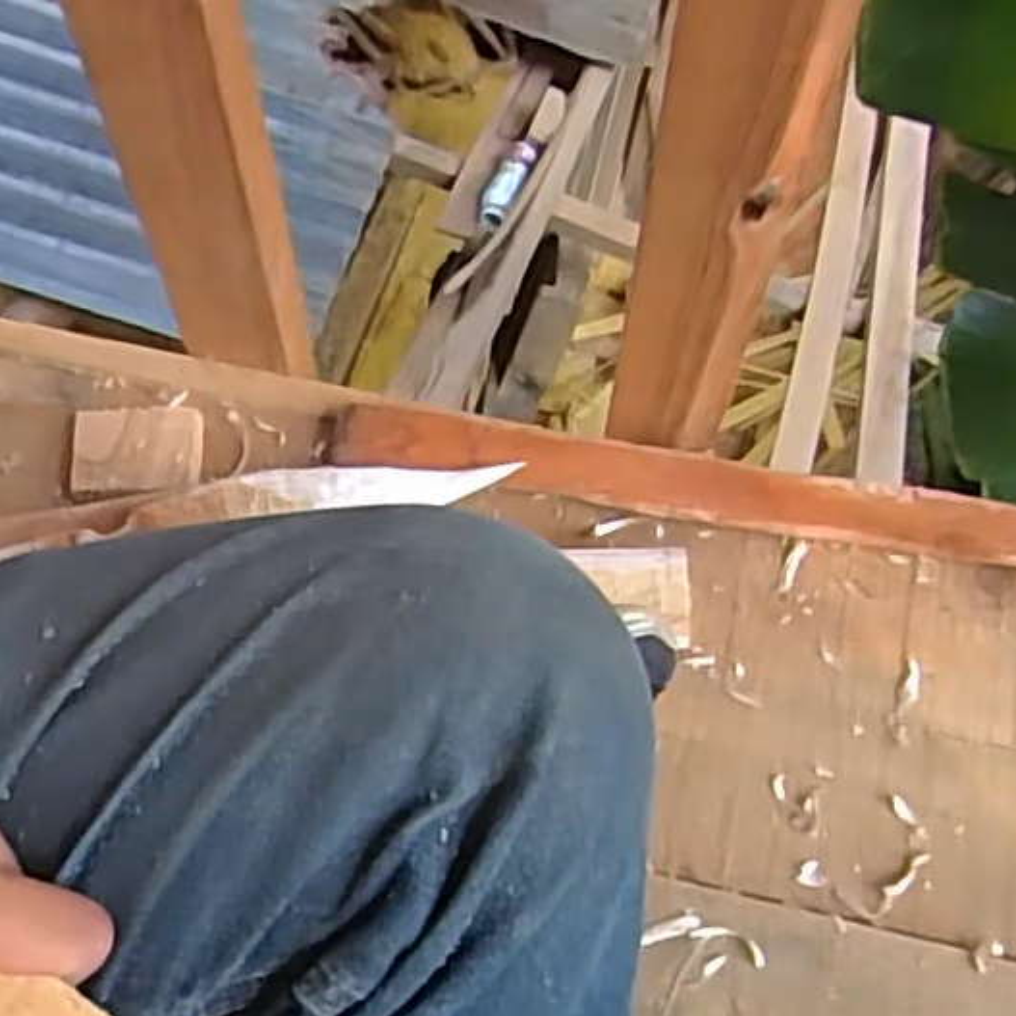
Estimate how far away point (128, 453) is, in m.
0.56
